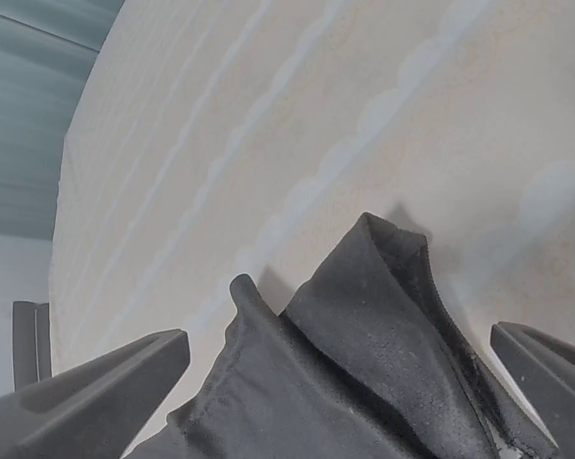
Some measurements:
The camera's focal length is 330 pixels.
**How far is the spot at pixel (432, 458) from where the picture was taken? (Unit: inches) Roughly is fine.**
It's roughly 4 inches from the lens.

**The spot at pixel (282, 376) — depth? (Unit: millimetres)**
Around 153 millimetres.

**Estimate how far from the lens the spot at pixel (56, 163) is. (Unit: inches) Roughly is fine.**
Approximately 68 inches.

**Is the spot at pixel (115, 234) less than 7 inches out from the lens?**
no

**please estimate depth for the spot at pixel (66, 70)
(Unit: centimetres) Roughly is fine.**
The depth is 129 centimetres.

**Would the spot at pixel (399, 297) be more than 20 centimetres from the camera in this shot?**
no

